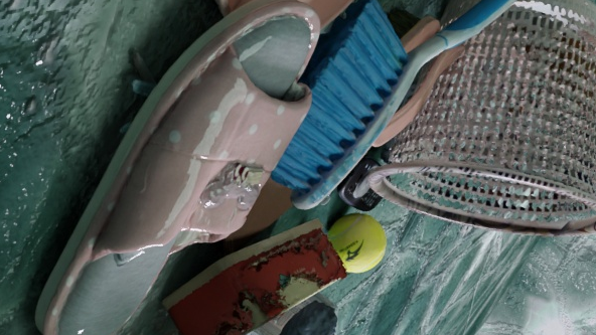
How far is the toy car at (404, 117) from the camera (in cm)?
95.4
